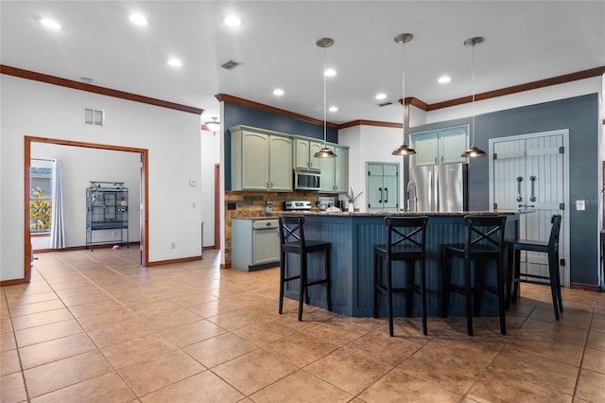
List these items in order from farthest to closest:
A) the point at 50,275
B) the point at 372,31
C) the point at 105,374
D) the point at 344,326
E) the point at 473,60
the point at 50,275
the point at 473,60
the point at 372,31
the point at 344,326
the point at 105,374

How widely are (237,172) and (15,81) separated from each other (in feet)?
11.0

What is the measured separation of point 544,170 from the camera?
4.66m

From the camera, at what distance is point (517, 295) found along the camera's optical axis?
3869mm

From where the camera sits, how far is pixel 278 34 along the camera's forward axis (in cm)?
361

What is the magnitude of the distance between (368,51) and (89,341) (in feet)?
14.0

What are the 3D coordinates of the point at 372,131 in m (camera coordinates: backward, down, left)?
(-7.55, -1.65, -1.67)

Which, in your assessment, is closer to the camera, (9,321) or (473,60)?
(9,321)

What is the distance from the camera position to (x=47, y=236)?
7676 millimetres

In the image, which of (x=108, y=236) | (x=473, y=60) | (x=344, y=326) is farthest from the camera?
(x=108, y=236)

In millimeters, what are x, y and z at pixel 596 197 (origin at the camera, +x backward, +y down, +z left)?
(-4328, -58, -3990)

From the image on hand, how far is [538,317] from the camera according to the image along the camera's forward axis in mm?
3213

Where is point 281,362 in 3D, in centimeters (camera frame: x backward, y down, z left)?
(-229, 116, 15)

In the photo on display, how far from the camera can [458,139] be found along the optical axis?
5457mm

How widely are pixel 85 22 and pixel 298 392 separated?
13.2 ft

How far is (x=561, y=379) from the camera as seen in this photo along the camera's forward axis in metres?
2.06

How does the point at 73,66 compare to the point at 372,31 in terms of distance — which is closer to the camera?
the point at 372,31

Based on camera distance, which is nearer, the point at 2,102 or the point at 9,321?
the point at 9,321

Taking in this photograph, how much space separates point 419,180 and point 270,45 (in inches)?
136

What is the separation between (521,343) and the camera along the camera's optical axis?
8.51 ft

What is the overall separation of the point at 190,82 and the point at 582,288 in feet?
21.2

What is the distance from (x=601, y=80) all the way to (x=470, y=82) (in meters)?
1.69

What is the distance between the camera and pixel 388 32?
357cm
